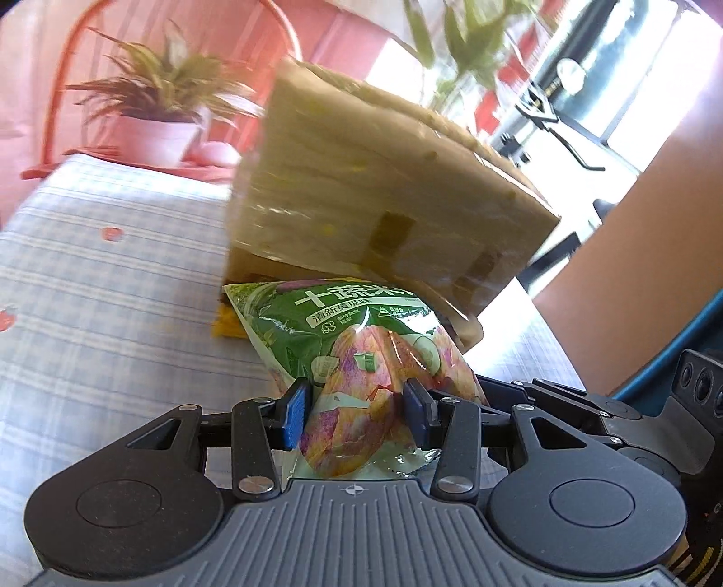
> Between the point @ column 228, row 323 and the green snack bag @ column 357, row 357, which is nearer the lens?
The green snack bag is closest.
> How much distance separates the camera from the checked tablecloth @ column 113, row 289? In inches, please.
Maybe 10.1 in.
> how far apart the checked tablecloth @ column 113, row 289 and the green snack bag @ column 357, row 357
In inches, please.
I get 10.0 in.
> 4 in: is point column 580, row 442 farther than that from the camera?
no
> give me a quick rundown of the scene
A black two-finger gripper is over a table with a light checked cloth, with a colorful packet between its fingers. A brown cardboard box stands right behind it. Further back there are potted plants and a reddish chair, with a bright window at the upper right.
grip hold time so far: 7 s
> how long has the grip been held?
The grip has been held for 7 s.
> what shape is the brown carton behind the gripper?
It's a rectangular box.
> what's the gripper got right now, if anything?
a green snack bag with chips pictured on it
